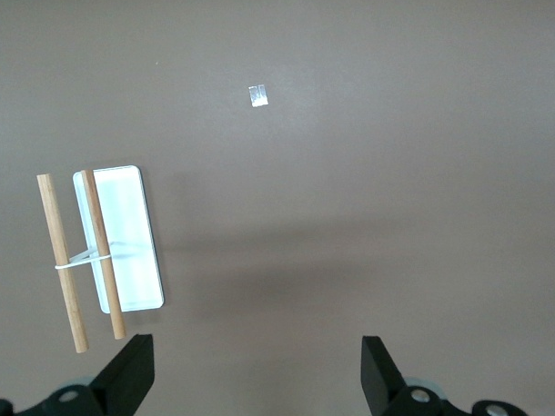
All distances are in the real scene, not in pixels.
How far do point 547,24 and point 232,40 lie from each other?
46.6 centimetres

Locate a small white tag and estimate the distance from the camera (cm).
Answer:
(258, 95), 53.8 cm

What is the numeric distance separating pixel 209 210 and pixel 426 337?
423 mm

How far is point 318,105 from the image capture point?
53.9 centimetres

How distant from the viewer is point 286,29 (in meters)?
0.523

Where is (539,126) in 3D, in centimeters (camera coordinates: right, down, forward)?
(40.5, -12.6, 53.7)

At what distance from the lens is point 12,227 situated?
0.576 metres

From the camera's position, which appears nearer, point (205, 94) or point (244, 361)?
point (205, 94)

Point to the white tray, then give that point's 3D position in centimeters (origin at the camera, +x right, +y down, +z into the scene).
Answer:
(133, 238), at (-23.4, 5.0, 57.3)

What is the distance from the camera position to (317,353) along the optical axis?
23.68 inches

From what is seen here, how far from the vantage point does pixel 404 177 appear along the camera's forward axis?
55.3 centimetres

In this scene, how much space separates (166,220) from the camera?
0.570 m

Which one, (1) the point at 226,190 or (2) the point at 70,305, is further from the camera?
(1) the point at 226,190

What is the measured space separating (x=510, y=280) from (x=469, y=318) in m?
0.093

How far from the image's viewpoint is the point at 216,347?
0.603m

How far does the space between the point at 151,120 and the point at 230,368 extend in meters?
0.434

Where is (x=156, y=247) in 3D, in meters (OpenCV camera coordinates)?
(-0.199, 0.065, 0.577)

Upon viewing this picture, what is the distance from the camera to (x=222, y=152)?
552mm

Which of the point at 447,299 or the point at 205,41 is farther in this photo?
the point at 447,299
